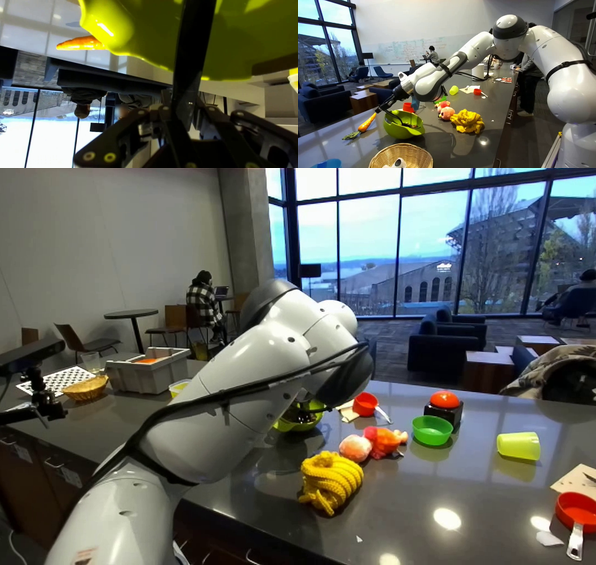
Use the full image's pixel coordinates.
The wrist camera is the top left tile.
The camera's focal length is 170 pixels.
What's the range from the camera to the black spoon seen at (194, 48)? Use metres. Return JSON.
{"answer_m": 0.12}
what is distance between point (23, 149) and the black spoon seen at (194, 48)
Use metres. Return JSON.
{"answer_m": 6.63}
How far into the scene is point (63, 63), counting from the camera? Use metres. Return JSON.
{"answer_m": 1.69}
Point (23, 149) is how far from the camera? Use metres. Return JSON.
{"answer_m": 5.15}
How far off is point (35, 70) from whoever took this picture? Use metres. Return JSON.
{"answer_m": 4.08}
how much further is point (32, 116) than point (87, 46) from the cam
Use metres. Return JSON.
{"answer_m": 5.19}
